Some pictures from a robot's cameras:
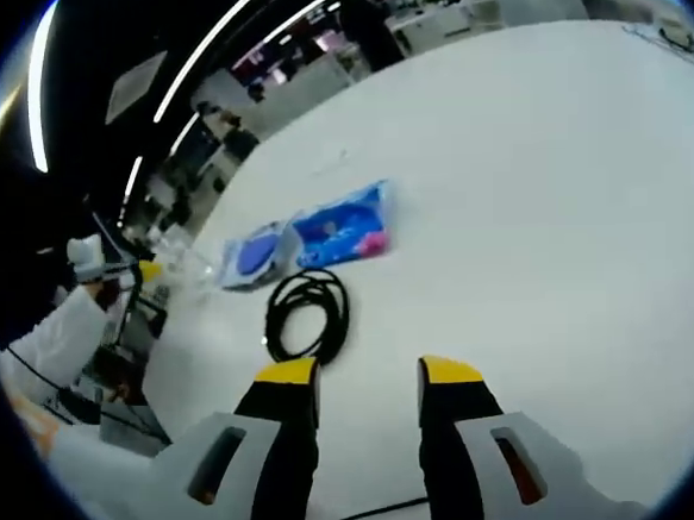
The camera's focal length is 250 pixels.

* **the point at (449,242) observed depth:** 8.5 in
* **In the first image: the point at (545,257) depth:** 6.0 in
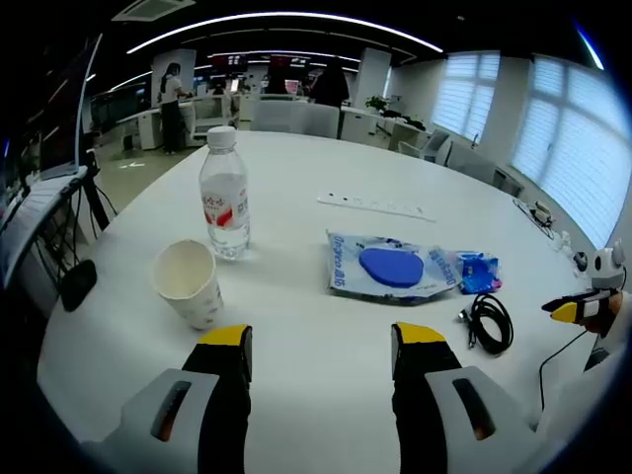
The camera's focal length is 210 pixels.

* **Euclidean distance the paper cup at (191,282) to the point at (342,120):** 121.7 in
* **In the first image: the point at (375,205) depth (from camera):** 10.5 in
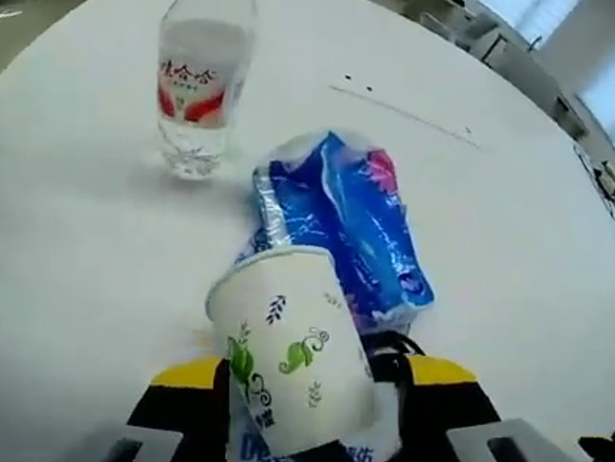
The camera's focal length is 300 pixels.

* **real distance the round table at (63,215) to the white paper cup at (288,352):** 7.6 in
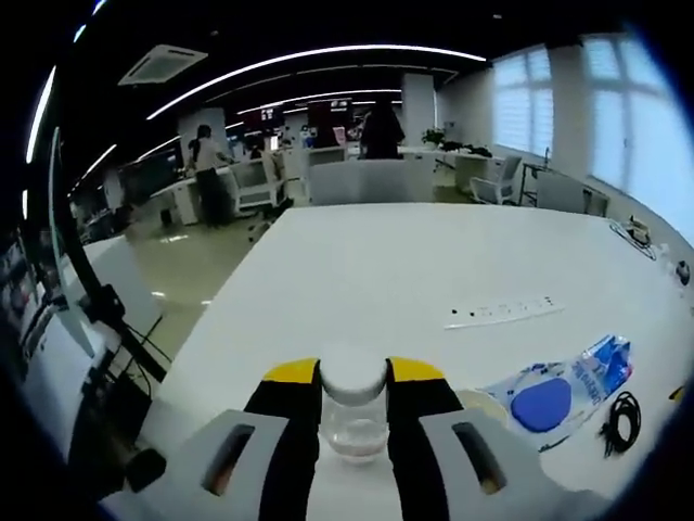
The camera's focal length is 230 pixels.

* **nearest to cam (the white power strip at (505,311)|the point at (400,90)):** The white power strip at (505,311)
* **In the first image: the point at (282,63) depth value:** 108.5 in
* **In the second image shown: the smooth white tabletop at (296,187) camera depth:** 18.7 in
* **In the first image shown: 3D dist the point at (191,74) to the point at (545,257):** 220.8 in
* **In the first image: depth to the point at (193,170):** 166.9 in
